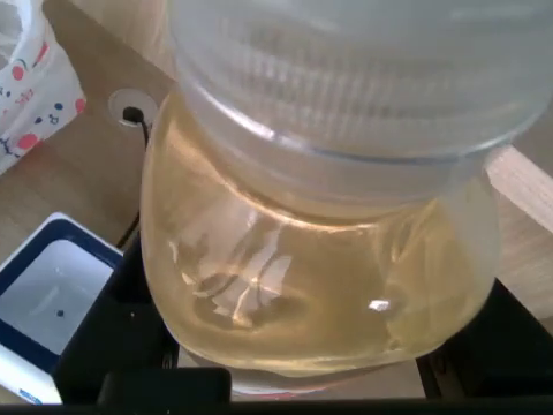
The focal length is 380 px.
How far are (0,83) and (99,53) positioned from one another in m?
0.196

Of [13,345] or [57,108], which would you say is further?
[57,108]

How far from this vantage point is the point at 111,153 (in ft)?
1.284

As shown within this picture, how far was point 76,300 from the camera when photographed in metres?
0.253

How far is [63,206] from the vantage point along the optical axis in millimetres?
341

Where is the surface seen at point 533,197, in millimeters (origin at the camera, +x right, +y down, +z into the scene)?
(150, -6, 228)

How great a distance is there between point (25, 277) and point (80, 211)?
0.111 metres

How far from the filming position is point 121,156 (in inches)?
15.58

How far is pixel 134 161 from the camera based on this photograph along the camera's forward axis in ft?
1.307

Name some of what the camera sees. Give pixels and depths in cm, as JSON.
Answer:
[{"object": "white barcode scanner", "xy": [45, 303], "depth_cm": 24.4}]

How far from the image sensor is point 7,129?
285 mm

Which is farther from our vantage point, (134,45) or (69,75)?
(134,45)

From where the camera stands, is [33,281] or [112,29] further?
[112,29]

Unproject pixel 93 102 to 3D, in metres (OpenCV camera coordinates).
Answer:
(-0.208, -0.120, 0.411)

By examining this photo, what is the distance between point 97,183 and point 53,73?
109mm

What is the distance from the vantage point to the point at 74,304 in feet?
0.826

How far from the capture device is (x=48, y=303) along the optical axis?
0.805ft

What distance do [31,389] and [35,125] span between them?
21.6cm
